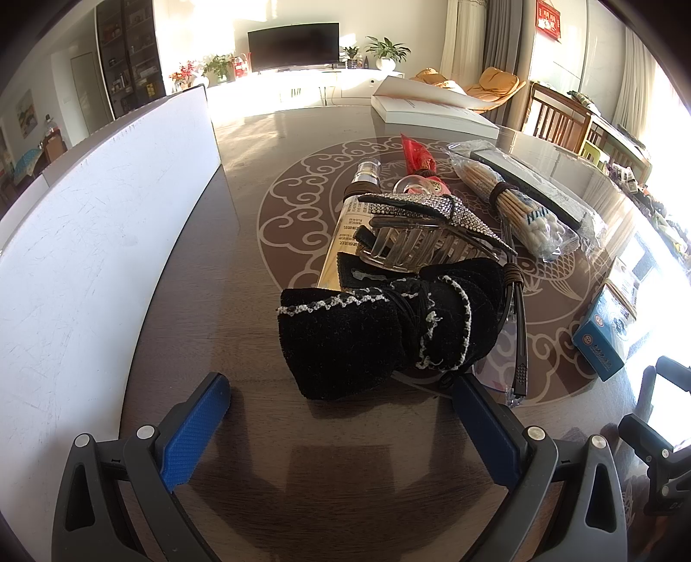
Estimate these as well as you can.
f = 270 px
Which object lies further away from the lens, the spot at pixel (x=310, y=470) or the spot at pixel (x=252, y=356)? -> The spot at pixel (x=252, y=356).
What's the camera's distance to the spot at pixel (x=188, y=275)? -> 15.8 centimeters.
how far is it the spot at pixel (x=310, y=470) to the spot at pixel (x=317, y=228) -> 14.8 centimeters.
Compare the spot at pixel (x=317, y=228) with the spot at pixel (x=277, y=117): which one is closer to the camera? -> The spot at pixel (x=317, y=228).
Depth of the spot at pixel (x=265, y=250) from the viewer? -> 16.8 centimeters.
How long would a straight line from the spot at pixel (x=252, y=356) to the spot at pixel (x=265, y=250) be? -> 7.4 centimeters.
